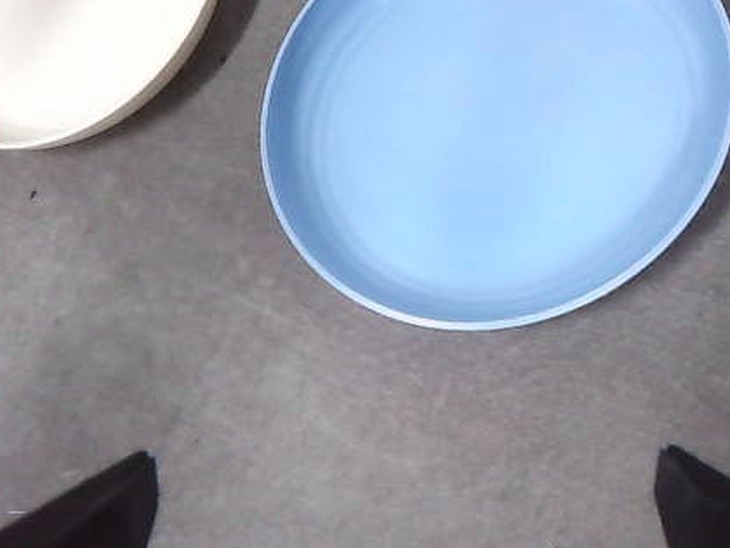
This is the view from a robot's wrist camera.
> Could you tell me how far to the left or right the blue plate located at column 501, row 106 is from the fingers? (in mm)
right 42
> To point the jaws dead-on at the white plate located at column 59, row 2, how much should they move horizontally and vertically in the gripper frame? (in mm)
left 191, up 61
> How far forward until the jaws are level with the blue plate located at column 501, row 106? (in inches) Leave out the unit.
9.9
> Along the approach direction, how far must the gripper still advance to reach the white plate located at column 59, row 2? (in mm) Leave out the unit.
358
